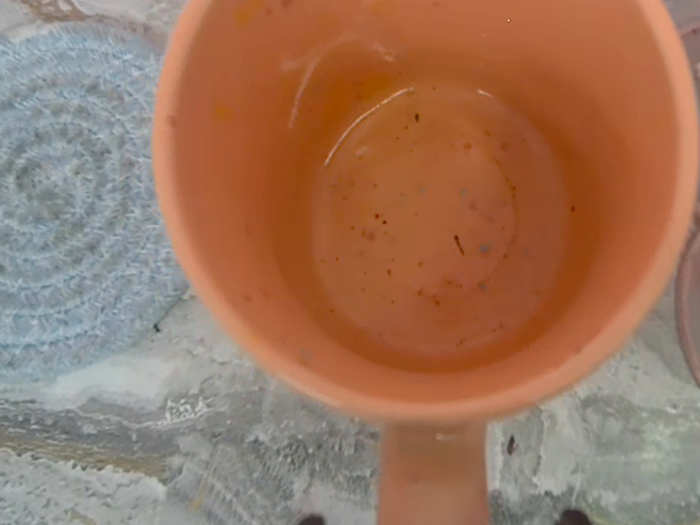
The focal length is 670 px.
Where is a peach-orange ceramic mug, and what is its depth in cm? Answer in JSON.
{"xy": [429, 104], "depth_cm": 20.0}
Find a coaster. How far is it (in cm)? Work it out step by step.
Location: (27, 273)
Edge pixels: (2, 40), (40, 378)
Span in the image = sqrt((40 - 2)**2 + (378 - 40)**2) = 340 px
Real span ~ 10.1 cm
Distance from the camera = focal length * real span / span in the image = 670 * 10.1 / 340 = 19.9 cm
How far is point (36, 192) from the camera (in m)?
0.20
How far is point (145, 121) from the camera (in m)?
0.21
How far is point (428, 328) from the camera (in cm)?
19.0
